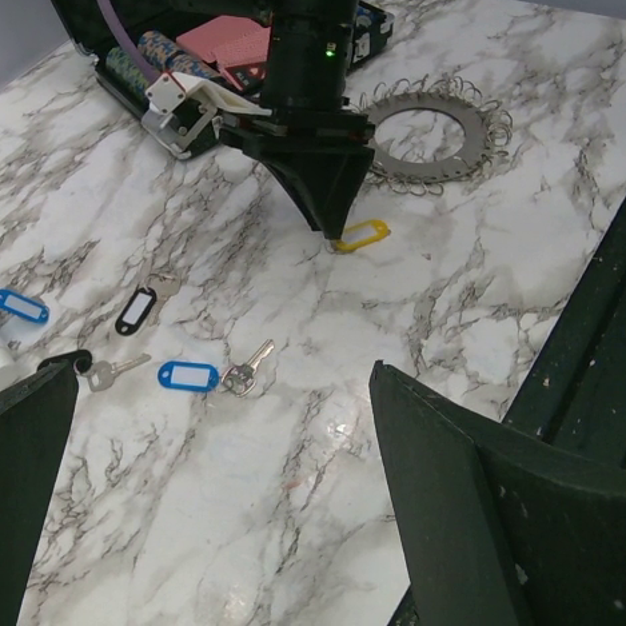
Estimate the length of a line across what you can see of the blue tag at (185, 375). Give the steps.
Actual span ~ 5.0 cm
Edge pixels: (157, 373), (219, 379)
Span in pixels = sqrt((219 - 157)**2 + (379 - 373)**2) = 62 px
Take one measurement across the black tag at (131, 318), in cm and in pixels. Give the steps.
Actual span ~ 4.6 cm
Edge pixels: (121, 334), (150, 289)
Span in pixels = sqrt((150 - 121)**2 + (334 - 289)**2) = 54 px
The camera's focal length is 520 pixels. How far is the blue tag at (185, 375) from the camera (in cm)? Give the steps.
Depth = focal length * actual span / span in pixels = 520 * 5.0 / 62 = 41.9 cm
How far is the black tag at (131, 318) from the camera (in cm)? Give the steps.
Depth = focal length * actual span / span in pixels = 520 * 4.6 / 54 = 44.3 cm
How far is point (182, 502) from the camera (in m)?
0.353
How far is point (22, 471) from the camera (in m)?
0.114
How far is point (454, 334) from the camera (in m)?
0.393
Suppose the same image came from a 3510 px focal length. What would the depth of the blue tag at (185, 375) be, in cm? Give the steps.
Depth = focal length * actual span / span in pixels = 3510 * 5.0 / 62 = 283.1 cm
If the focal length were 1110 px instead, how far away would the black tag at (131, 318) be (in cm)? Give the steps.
Depth = focal length * actual span / span in pixels = 1110 * 4.6 / 54 = 94.6 cm
